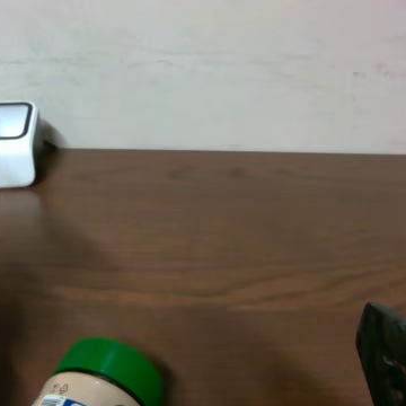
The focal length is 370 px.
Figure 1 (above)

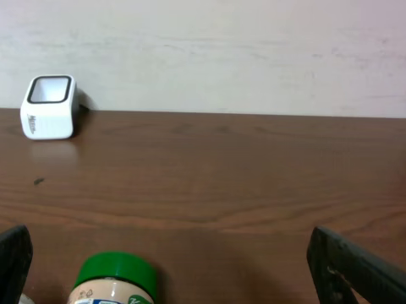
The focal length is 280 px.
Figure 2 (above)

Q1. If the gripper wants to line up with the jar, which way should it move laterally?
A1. left

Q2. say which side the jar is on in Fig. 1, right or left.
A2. left

